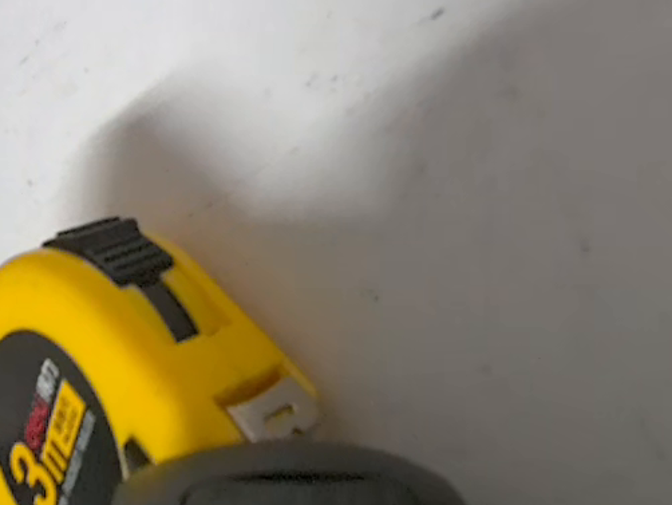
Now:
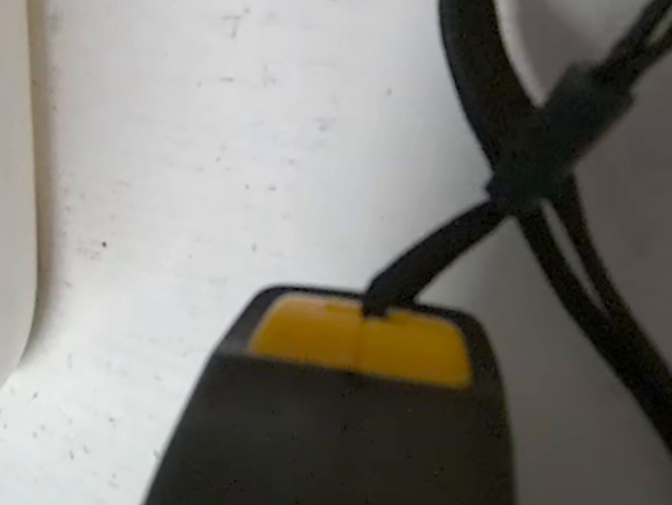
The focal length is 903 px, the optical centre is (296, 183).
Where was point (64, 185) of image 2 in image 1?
out of view
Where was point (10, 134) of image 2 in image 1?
out of view
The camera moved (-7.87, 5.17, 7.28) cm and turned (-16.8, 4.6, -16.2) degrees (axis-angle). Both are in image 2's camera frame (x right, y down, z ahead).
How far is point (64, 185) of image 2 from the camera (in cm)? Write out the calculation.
In image 1: out of view, so can't triangulate
Depth ≈ 18.4 cm
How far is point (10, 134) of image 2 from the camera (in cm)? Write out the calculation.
In image 1: out of view, so can't triangulate
Depth ≈ 17.7 cm
